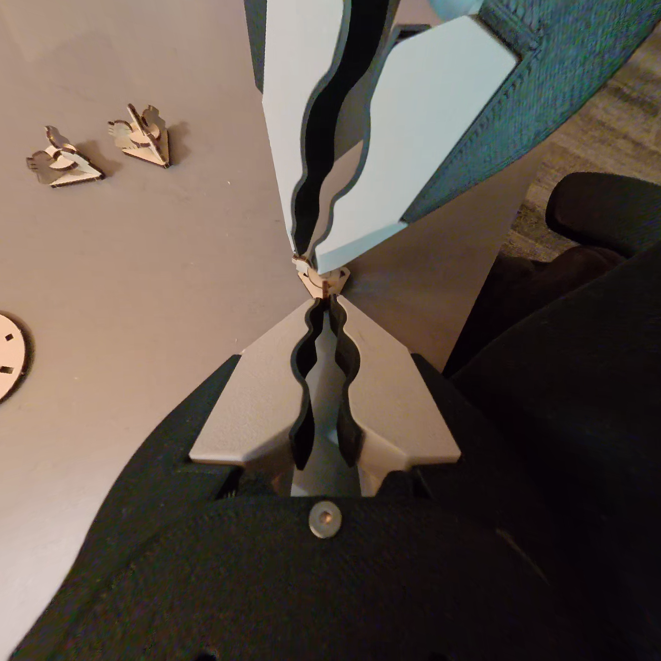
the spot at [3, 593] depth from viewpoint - 115 millimetres.
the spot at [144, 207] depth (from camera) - 163 millimetres.
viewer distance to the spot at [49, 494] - 124 millimetres.
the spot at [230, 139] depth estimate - 180 millimetres.
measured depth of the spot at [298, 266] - 156 millimetres.
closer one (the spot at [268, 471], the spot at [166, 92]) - The spot at [268, 471].
